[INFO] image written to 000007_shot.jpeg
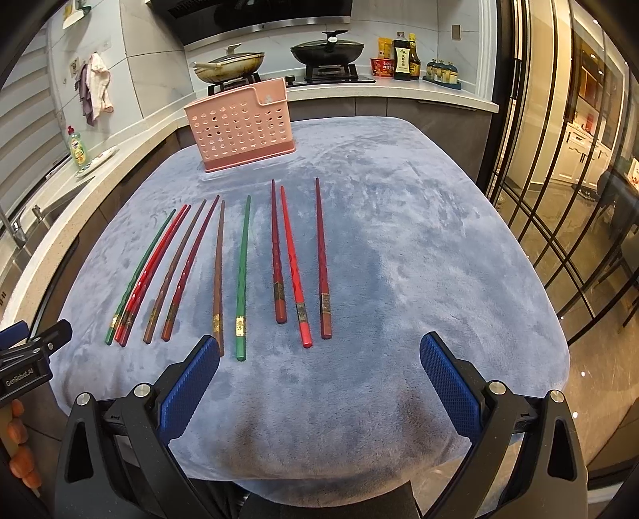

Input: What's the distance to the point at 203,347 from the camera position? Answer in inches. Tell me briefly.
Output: The camera is 3.8 inches from the point at 203,347.
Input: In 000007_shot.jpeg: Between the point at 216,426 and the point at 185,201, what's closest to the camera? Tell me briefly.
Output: The point at 216,426 is nearer.
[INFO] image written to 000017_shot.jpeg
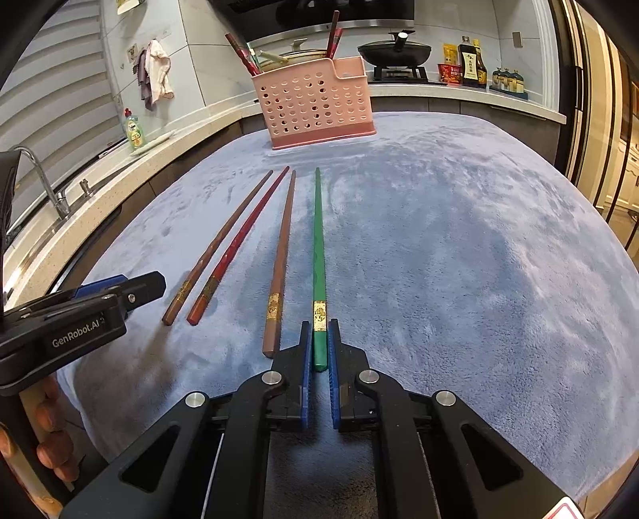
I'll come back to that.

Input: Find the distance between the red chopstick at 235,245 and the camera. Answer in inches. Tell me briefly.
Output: Close to 7.9 inches.
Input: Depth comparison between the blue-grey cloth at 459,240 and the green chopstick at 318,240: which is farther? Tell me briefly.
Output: The more distant is the green chopstick.
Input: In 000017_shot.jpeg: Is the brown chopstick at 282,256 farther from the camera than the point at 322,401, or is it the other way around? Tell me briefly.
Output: Probably the brown chopstick at 282,256.
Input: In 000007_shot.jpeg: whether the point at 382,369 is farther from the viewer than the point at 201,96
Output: No
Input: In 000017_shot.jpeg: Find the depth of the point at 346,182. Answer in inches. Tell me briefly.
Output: 9.7 inches, roughly.
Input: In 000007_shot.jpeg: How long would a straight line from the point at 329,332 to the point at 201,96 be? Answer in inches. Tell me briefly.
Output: My estimate is 60.9 inches.
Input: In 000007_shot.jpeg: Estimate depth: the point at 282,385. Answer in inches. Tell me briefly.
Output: Maybe 6.6 inches.
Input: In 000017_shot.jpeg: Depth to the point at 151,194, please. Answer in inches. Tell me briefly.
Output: The point at 151,194 sits about 17.7 inches away.
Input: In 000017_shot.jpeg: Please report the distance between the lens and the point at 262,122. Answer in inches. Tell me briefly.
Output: Its depth is about 31.1 inches.
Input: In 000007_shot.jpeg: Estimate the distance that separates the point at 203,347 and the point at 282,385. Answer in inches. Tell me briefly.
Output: Estimated: 3.6 inches.
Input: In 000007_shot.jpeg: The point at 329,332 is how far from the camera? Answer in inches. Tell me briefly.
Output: The depth is 7.5 inches.
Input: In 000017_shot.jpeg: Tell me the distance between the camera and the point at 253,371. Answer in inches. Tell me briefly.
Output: Roughly 4.6 inches from the viewpoint.
